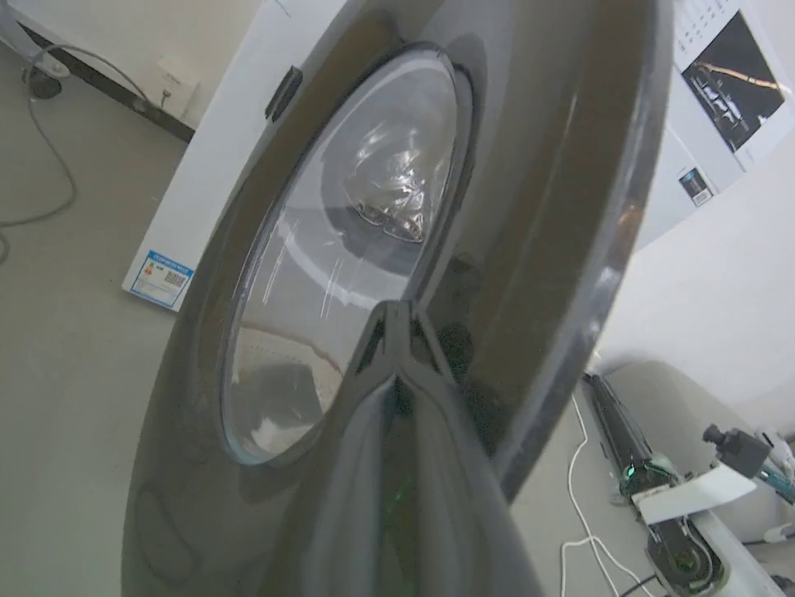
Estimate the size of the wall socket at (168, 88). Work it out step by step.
True span ~ 12.1 cm
Edge pixels: (160, 107), (182, 62)
Span in the image = sqrt((182 - 160)**2 + (107 - 62)**2) = 50 px
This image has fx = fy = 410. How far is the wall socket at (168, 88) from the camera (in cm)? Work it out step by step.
Distance = focal length * true span / span in the image = 410 * 12.1 / 50 = 99.2 cm
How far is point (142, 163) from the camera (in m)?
0.83
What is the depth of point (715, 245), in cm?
115.3
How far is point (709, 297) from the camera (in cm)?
127.7
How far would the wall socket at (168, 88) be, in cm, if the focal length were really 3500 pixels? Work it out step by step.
Distance = focal length * true span / span in the image = 3500 * 12.1 / 50 = 847.0 cm
